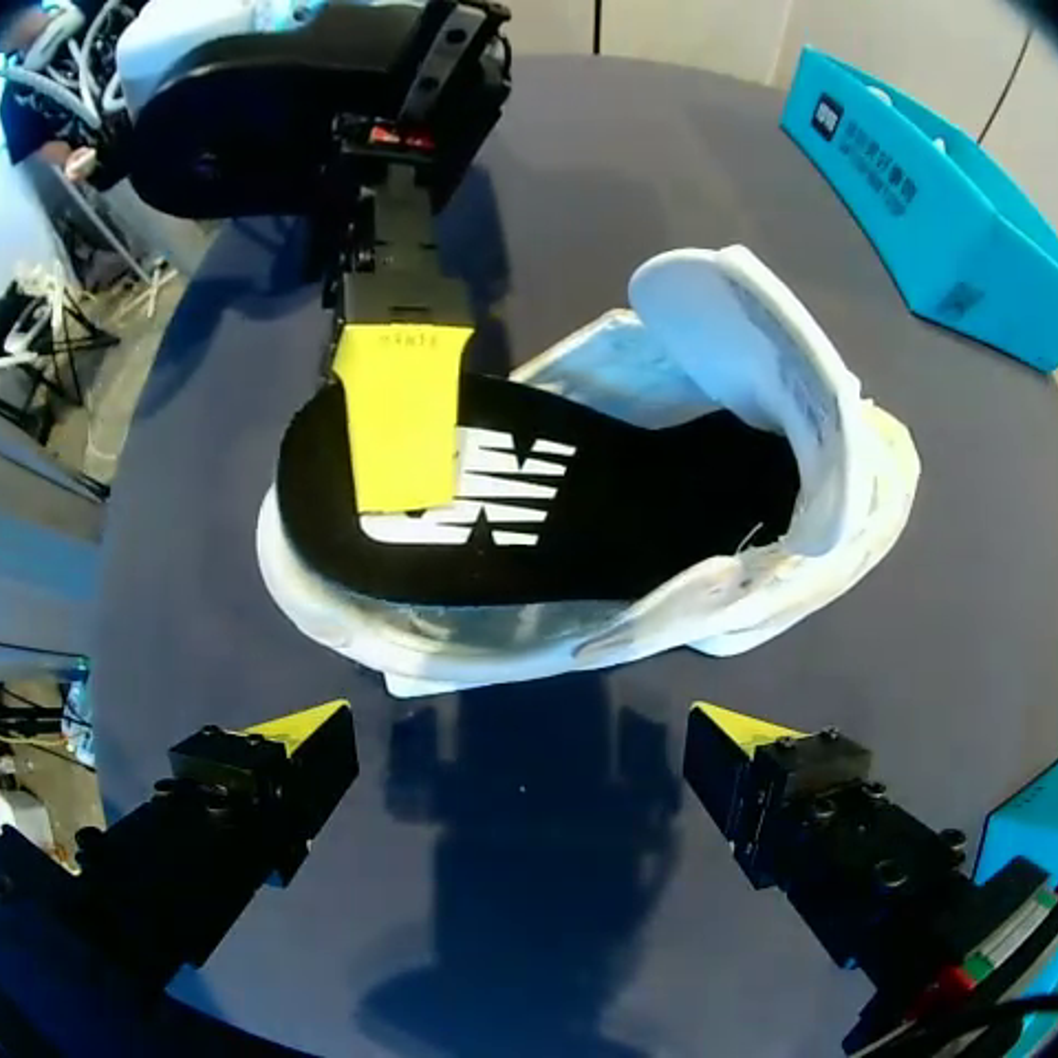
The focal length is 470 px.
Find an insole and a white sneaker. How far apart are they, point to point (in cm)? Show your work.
Insole: pixel (583, 505), depth ≈ 14.1 cm
White sneaker: pixel (532, 578), depth ≈ 12.9 cm
Offset across the image ≈ 2.6 cm
Depth offset = 14.1 - 12.9 = 1.2 cm
Distance = √(offset across the image² + depth offset²) = √(2.6² + 1.2²) = 2.9 cm
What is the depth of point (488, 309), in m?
0.26
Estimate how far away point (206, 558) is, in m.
0.23
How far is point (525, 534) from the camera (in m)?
0.13
